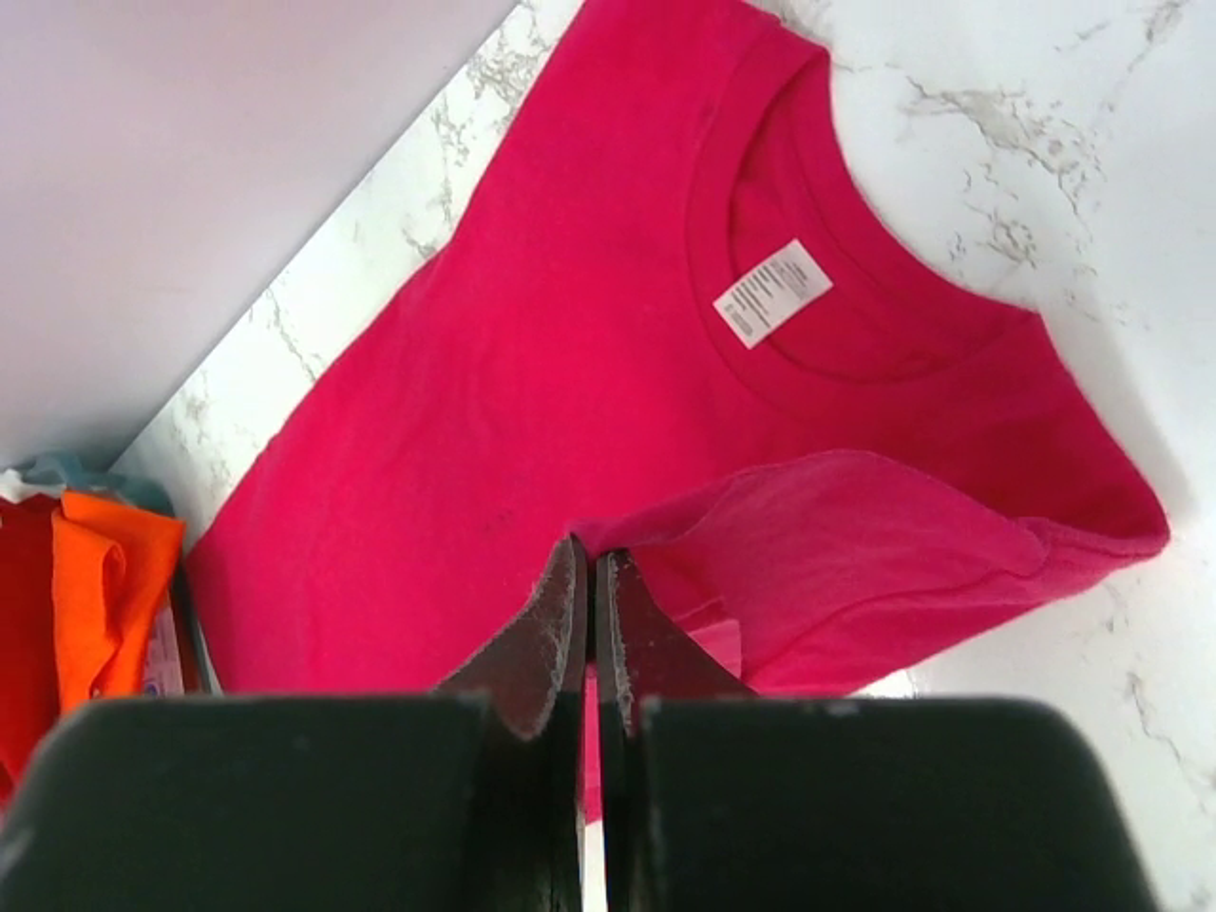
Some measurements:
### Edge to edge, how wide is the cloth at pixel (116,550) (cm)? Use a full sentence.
The physical width of the cloth at pixel (116,550) comes out to 8.4 cm.

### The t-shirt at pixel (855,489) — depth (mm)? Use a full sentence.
The distance between the lens and the t-shirt at pixel (855,489) is 172 mm.

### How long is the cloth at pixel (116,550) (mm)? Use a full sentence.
The object referred to as the cloth at pixel (116,550) is roughly 170 mm long.

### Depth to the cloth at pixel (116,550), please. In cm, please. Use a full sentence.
In camera coordinates, the cloth at pixel (116,550) has a depth of 56.3 cm.

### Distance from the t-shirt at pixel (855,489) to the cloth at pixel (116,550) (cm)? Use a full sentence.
distance from the cloth at pixel (116,550) to the t-shirt at pixel (855,489) is roughly 58.6 cm

